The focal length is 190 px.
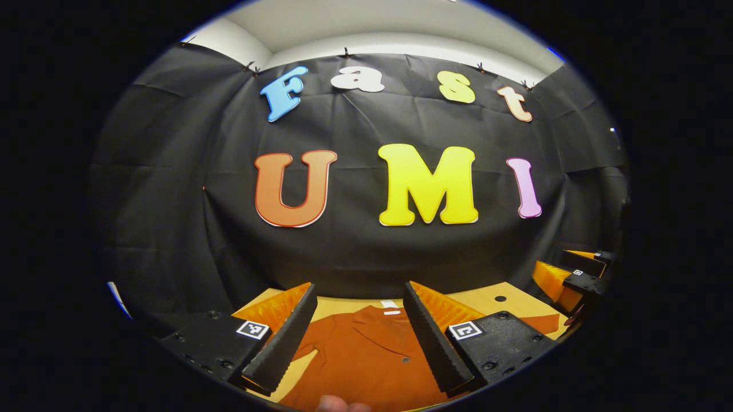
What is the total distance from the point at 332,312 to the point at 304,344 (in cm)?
20.9

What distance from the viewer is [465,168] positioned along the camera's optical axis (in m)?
0.597

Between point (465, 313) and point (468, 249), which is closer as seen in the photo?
point (465, 313)

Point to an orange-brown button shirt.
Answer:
(367,355)

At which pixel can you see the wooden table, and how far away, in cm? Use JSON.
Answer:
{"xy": [492, 303], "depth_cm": 50.0}

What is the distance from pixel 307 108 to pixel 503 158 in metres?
0.884

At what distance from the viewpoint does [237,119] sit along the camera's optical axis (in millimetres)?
639

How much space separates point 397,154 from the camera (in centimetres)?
62.1

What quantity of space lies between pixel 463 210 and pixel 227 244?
98.9 cm

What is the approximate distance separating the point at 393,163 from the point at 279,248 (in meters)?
0.546

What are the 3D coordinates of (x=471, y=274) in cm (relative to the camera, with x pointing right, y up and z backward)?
(43.3, -29.5, -61.5)

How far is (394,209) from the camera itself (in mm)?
613

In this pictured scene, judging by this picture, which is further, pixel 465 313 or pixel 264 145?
pixel 264 145

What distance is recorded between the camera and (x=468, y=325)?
0.207 feet

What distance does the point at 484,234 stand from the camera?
0.582 m

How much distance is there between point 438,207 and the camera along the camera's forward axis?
606mm

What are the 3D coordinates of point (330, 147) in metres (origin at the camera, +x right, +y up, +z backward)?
(-0.134, 0.273, -0.647)

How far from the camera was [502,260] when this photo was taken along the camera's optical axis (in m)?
0.605

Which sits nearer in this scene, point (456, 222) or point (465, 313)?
point (465, 313)
